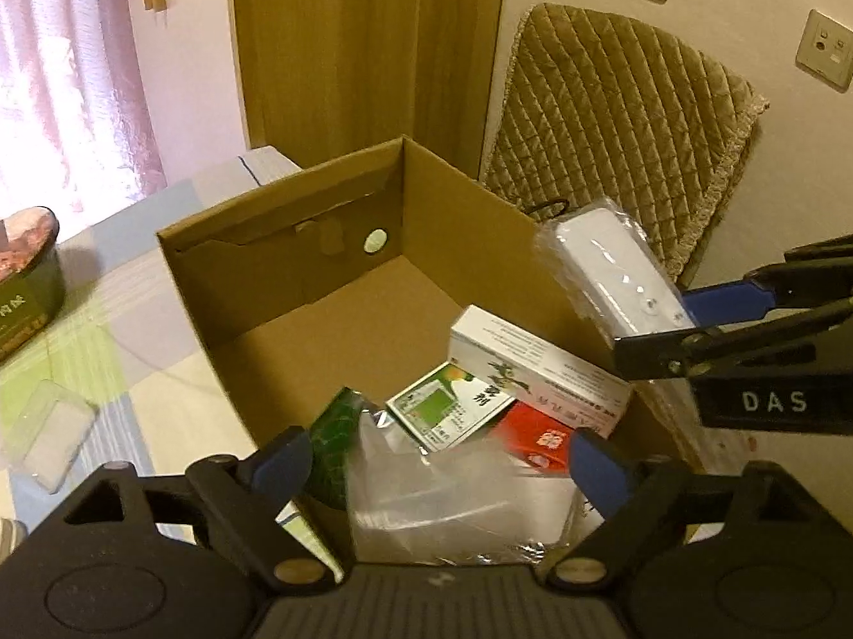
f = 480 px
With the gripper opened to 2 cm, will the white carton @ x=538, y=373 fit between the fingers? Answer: no
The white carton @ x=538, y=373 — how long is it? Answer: I make the white carton @ x=538, y=373 about 12.3 cm.
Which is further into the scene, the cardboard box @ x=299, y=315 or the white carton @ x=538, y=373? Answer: the cardboard box
